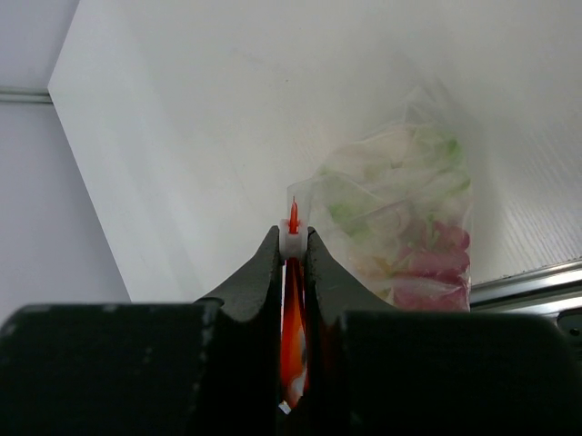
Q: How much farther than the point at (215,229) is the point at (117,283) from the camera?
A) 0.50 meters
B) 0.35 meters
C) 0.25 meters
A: B)
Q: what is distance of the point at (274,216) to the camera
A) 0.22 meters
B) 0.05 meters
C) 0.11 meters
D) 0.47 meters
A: D)
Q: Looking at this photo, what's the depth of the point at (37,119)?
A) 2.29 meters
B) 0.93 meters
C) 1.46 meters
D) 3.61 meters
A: B)
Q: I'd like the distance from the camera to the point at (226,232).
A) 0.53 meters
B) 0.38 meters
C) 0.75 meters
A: A)
